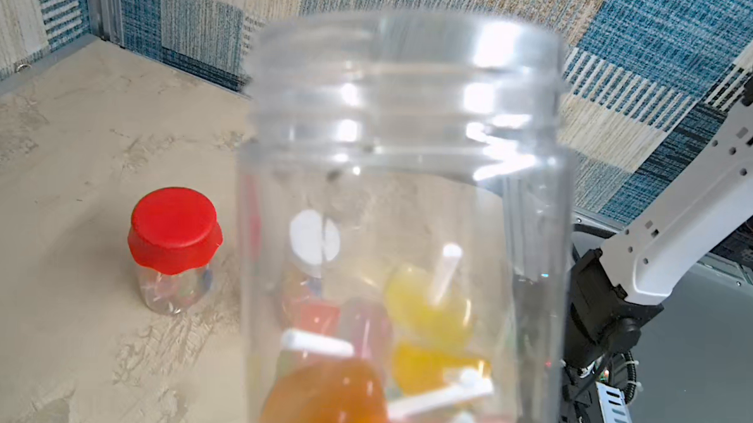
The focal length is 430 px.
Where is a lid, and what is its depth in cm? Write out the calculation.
Pixel: (175, 238)
Opposite edges: (161, 189), (184, 271)
Apparent size = sqrt((184 - 161)^2 + (271 - 189)^2) = 85 px
Actual size ≈ 7.0 cm
Depth = focal length * actual size / apparent size = 430 * 7.0 / 85 = 35.4 cm
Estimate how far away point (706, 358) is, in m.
0.615
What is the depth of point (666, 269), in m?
0.401
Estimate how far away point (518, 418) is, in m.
0.060
